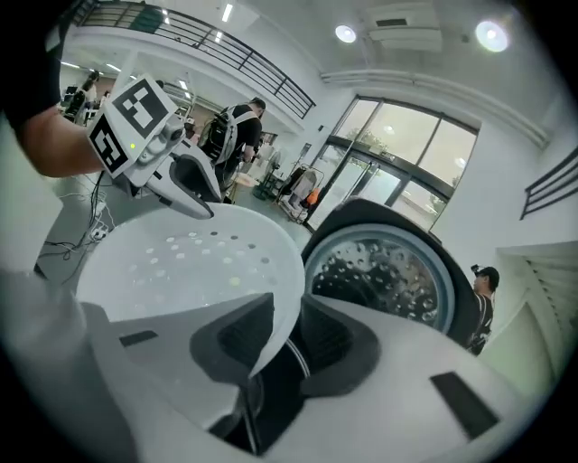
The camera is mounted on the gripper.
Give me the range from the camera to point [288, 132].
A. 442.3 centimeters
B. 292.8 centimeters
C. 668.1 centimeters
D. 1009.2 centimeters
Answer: A
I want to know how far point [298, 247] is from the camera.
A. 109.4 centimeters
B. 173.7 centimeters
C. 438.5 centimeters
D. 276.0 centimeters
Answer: D
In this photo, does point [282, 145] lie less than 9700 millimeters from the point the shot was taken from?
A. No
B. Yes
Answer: B
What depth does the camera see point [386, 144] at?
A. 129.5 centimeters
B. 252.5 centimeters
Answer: B
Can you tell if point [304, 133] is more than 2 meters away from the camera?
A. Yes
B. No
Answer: A
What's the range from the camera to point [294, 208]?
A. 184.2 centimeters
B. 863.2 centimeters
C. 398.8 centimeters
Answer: C
